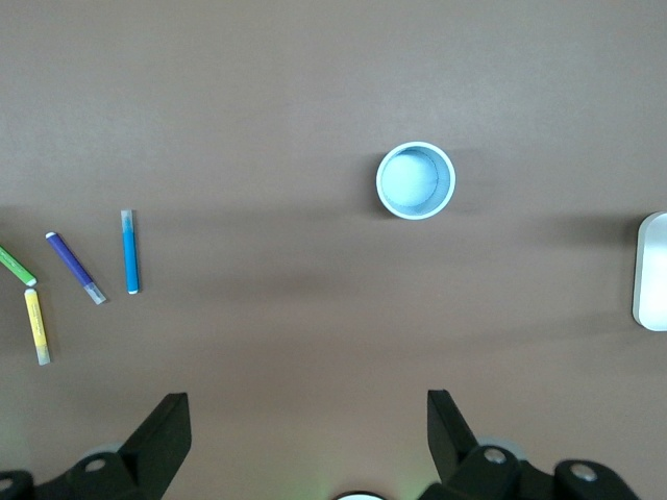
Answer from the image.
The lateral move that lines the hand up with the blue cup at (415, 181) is 0.12 m to the right.
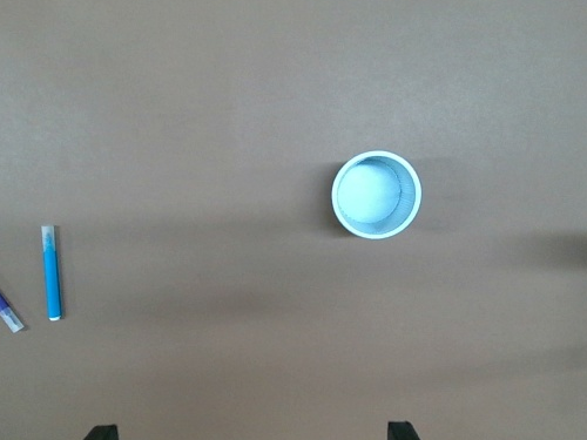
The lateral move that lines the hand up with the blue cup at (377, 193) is 0.13 m to the right.
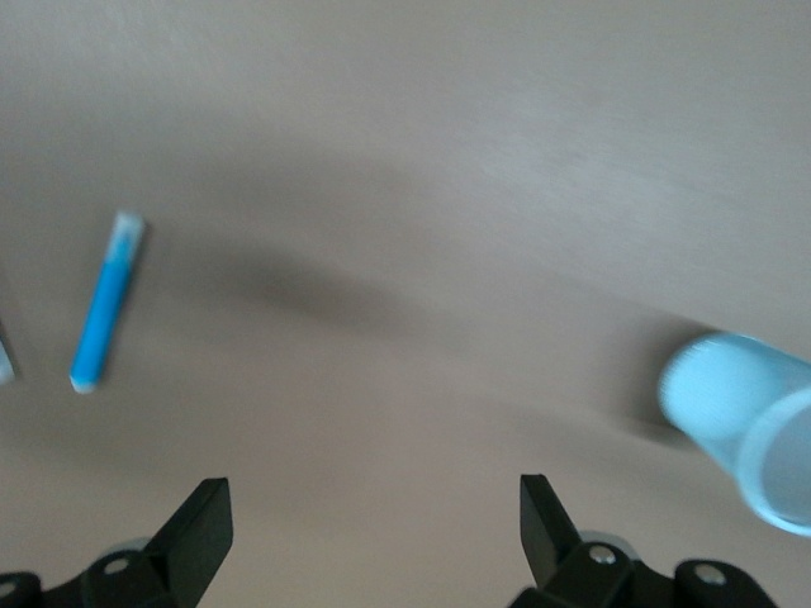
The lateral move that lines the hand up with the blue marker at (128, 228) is 0.17 m to the left.
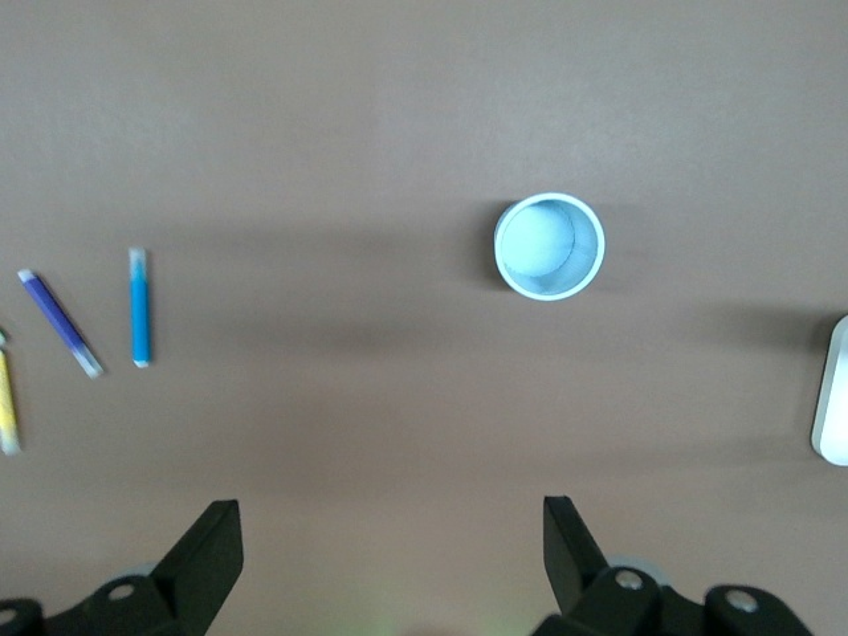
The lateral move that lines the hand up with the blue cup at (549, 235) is 0.14 m to the right.
